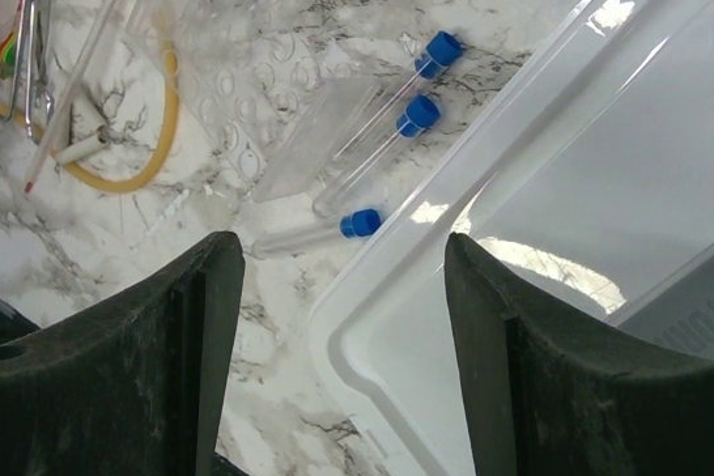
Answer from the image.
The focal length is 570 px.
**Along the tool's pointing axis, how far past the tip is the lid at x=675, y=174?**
0.041 m

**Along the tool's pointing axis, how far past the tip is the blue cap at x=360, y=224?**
0.075 m

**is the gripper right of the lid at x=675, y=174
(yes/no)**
no

